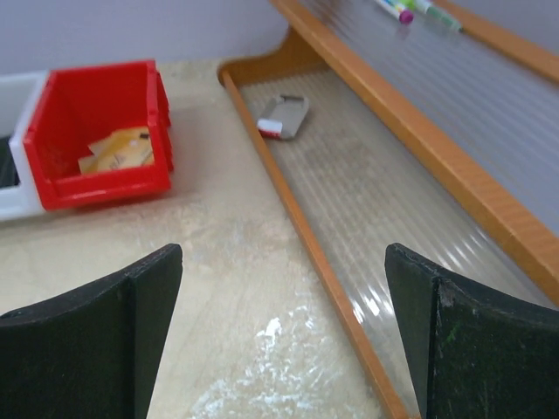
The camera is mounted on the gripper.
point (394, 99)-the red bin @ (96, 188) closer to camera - Point (394, 99)
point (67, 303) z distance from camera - 0.084 metres
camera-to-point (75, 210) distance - 0.358 metres
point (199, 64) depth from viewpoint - 0.576 metres
